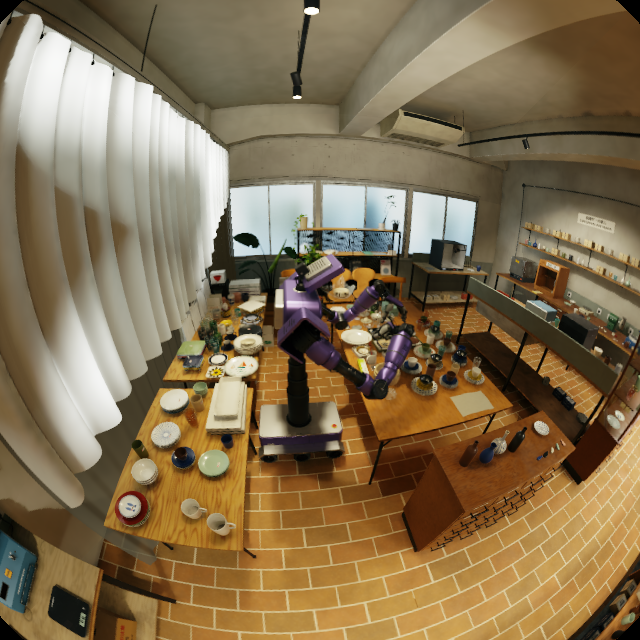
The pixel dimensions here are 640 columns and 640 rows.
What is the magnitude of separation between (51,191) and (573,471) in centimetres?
395.2

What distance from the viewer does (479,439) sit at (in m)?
1.139

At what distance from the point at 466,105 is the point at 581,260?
10.429 feet

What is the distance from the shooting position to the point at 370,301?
80.35 inches

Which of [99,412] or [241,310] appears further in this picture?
[241,310]

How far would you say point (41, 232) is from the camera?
510 millimetres

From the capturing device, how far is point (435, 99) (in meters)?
2.653

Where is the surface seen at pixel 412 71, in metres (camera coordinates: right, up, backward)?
(0.745, 2.002, -1.345)

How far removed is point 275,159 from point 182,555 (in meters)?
5.167

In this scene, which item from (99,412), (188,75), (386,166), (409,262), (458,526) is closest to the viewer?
(99,412)

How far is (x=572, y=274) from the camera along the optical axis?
10.059ft

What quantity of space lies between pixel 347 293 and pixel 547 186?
179.15 inches

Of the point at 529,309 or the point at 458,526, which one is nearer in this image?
the point at 458,526

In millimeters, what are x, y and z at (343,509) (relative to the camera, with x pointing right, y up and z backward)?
(170, -1372, -1556)

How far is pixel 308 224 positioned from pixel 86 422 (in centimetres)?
439.1

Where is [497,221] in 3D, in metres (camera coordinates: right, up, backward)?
(4.109, 2.280, -4.825)

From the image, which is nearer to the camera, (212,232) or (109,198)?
(109,198)

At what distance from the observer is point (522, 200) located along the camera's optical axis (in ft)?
13.036

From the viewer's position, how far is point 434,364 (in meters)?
1.947

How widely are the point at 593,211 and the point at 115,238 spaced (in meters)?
5.898

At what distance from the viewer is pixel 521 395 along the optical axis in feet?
8.182

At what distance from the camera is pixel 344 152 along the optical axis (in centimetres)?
396.4

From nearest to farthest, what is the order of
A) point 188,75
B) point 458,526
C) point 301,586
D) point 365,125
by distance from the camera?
point 458,526
point 301,586
point 188,75
point 365,125
